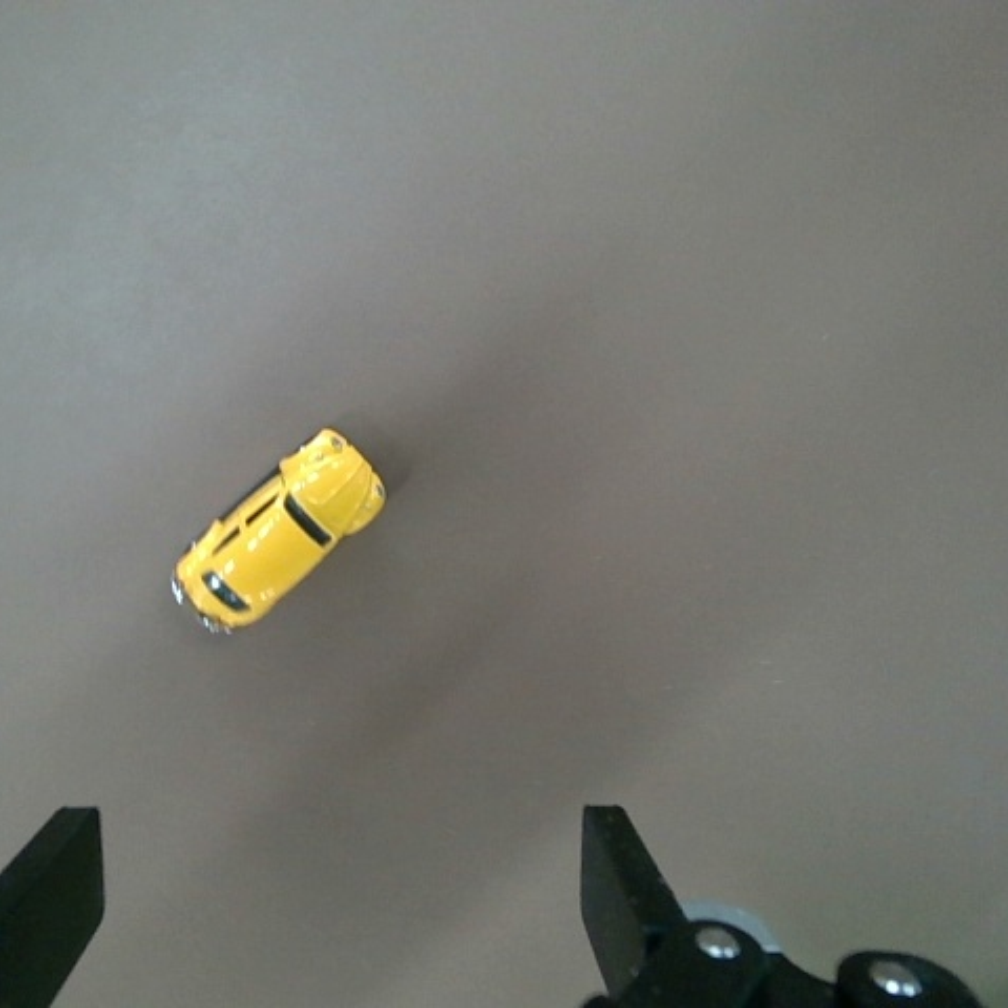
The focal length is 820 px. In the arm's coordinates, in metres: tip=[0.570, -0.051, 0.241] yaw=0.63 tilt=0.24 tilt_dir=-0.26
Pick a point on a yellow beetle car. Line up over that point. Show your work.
Yellow beetle car: pixel (326, 492)
Going straight down, the gripper lands at: (297, 524)
Offset right in the picture ≈ 0.015 m
Offset up in the picture ≈ 0.012 m
Picture right, in the arm's axes = (cos(yaw), sin(yaw)) = (cos(0.63), sin(0.63)) = (0.808, 0.589)
Picture up, in the arm's axes = (-sin(yaw), cos(yaw)) = (-0.589, 0.808)
Move = offset right · picture right + offset up · picture up = 0.015 · (0.808, 0.589) + 0.012 · (-0.589, 0.808) = (0.005, 0.019) m
New position = tip + move = (0.570, -0.051) + (0.005, 0.019) = (0.575, -0.032) m
Distance to move = √(0.005² + 0.019²) = 0.01965 m
Lined up to begin with (within 0.02 m)? 0.01965 < 0.02, so yes
